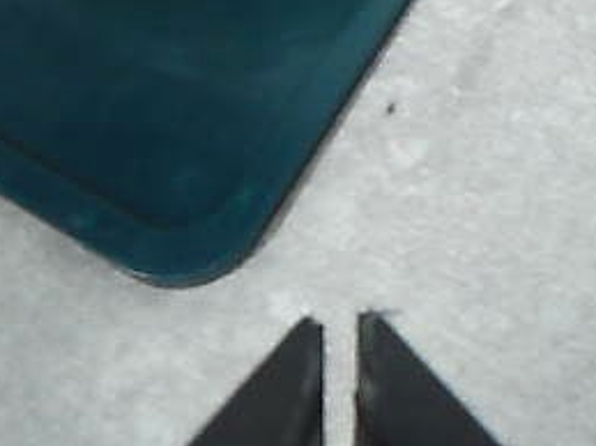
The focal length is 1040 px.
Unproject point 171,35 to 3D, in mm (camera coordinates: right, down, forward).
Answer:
(-36, -52, 288)

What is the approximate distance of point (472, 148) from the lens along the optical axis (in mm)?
272

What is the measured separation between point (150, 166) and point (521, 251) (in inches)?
3.89

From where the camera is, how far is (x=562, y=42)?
276 millimetres

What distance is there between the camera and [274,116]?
0.28 meters

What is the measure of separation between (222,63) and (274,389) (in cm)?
18.9

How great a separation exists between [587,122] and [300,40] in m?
0.08

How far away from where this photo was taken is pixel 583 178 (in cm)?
26.6

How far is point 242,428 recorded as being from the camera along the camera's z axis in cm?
9.8

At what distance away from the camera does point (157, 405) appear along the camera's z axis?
0.26 m

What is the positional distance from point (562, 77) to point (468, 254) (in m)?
0.06

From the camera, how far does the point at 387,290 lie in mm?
265

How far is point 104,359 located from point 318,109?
0.274 ft

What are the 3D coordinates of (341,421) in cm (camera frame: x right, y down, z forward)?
(1.1, 4.7, 25.7)

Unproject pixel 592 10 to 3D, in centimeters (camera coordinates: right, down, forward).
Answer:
(8.1, -5.8, 27.8)

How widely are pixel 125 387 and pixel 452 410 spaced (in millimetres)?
176

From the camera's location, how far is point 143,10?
29.2 centimetres

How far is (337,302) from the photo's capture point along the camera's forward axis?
0.27m
